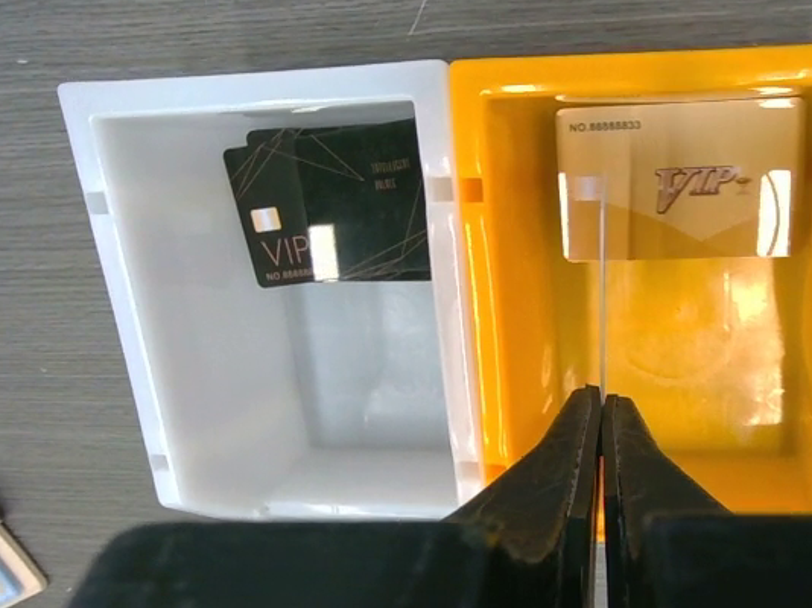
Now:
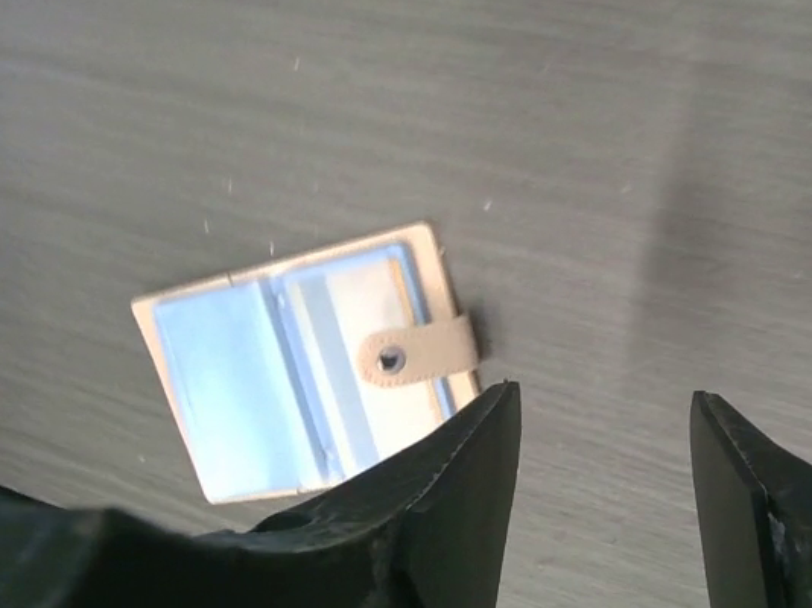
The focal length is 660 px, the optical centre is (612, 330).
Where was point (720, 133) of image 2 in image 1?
[84, 318]
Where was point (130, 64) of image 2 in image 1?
out of view
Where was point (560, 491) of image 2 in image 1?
hidden
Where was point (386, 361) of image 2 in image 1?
out of view
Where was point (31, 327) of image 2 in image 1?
out of view
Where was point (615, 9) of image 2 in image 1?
out of view
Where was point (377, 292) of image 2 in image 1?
out of view
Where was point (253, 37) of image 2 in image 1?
out of view
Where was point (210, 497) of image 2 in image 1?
out of view
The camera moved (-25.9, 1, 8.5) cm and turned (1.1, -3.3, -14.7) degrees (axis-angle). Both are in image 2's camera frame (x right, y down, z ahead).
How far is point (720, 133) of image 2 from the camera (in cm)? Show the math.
Same point in image 1: (84, 318)
Lens distortion: small
Without the rotation = (84, 318) rotated by (-1.1, 3.3, 14.7) degrees = (162, 208)
Shift in x = 162 - 720 = -558 px
Pixels from centre = 162 - 612 = -450 px
Depth = (focal length * move right - pixels from centre * move ahead) / shift = (660 * (-25.9) - (-450) * 8.5) / (-558) = (-17094 - (-3825)) / (-558) = -13269 / (-558) = 23.8 cm
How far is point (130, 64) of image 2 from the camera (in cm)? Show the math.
Same point in image 1: out of view, so can't triangulate
Depth by eye ~ 28.4 cm
